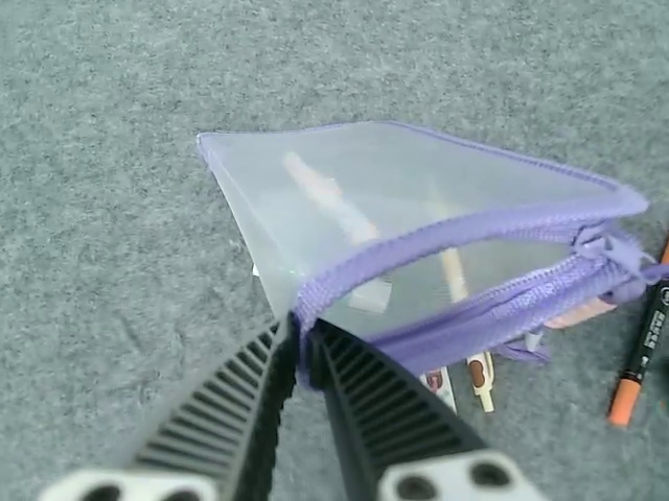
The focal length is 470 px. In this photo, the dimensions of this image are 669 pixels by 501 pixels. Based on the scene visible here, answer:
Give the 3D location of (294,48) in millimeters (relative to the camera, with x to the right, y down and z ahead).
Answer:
(-28, -149, 349)

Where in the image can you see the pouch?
(418, 199)

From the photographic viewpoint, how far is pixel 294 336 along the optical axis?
11.6cm

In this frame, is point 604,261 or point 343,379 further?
point 604,261

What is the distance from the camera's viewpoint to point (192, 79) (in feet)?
1.101

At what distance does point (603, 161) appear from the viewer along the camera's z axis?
1.097 feet

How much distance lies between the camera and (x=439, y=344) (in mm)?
137

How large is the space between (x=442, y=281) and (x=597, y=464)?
0.135m

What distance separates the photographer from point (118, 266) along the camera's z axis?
0.290 meters

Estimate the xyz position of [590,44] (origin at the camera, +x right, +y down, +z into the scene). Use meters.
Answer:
(0.200, -0.160, 0.366)

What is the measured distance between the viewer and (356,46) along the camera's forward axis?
0.353 metres

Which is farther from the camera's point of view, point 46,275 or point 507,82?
point 507,82

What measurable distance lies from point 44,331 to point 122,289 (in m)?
0.048

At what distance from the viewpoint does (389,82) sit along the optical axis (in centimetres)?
34.4

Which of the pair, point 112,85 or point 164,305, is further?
point 112,85

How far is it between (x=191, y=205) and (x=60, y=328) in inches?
4.14

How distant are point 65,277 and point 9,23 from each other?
205 millimetres

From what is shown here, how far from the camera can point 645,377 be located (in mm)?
288
